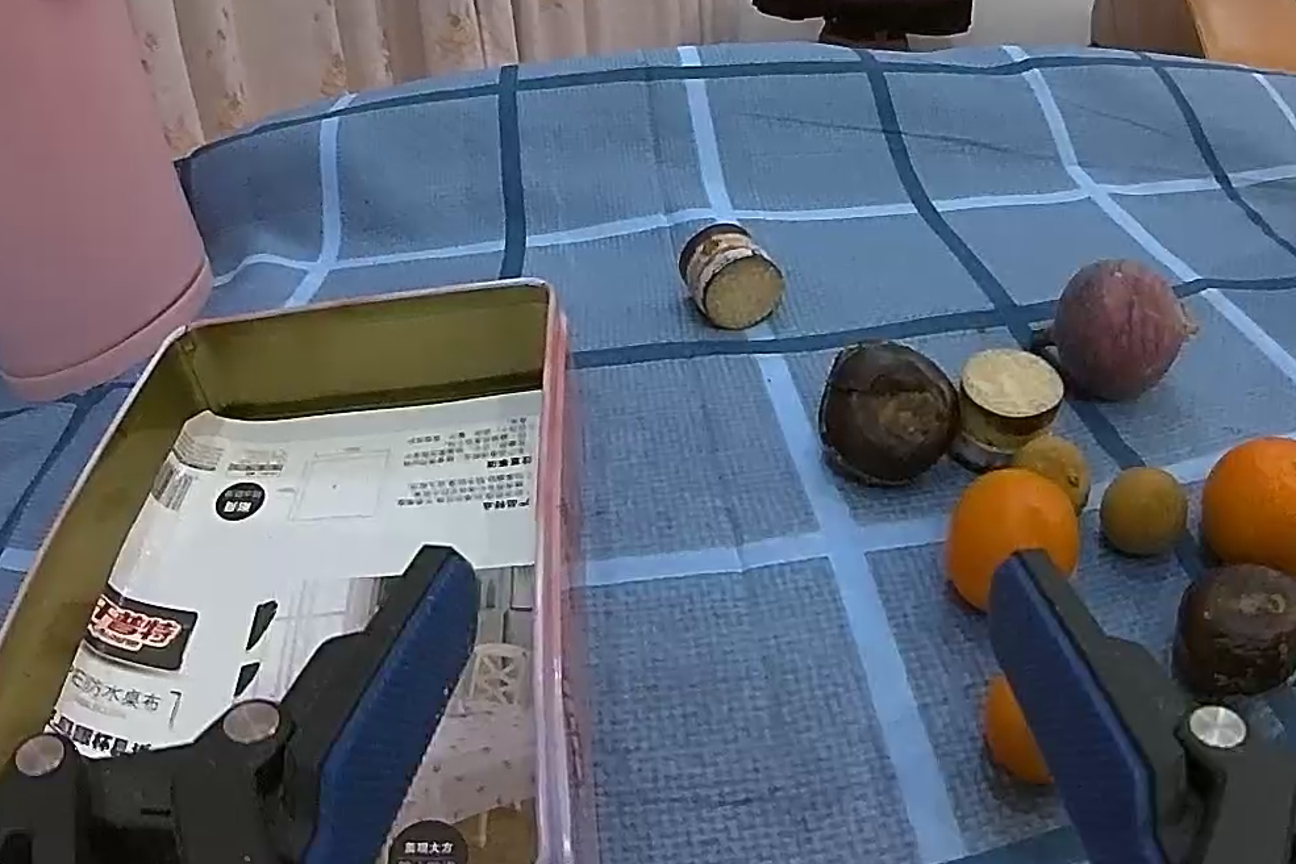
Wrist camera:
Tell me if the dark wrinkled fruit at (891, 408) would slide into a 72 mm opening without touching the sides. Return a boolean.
true
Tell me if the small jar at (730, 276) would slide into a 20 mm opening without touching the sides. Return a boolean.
false
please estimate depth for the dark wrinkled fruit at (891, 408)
237 mm
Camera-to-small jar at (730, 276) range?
309 mm
